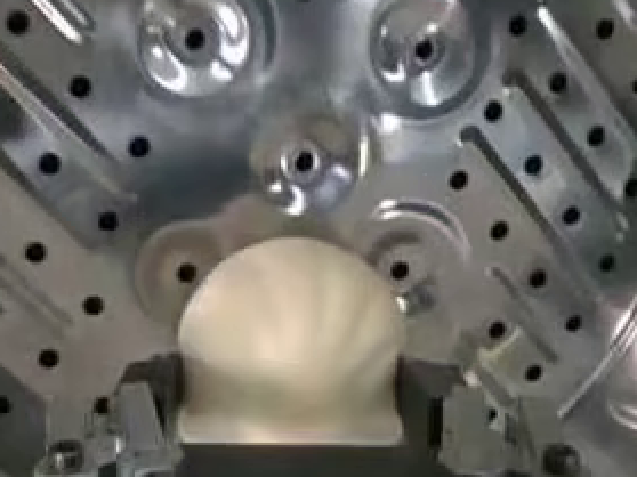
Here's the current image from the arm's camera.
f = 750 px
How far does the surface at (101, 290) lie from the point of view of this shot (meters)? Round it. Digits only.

0.23

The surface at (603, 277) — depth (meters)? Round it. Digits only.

0.27

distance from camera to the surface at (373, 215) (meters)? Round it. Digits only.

0.25

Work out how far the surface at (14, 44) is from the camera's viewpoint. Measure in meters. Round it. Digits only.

0.20

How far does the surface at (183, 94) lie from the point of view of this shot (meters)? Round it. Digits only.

0.22

